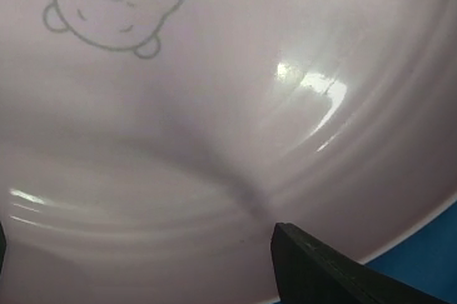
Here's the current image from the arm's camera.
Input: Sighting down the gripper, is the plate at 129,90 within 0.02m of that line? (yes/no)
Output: No.
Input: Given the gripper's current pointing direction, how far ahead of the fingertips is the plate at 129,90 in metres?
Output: 0.024
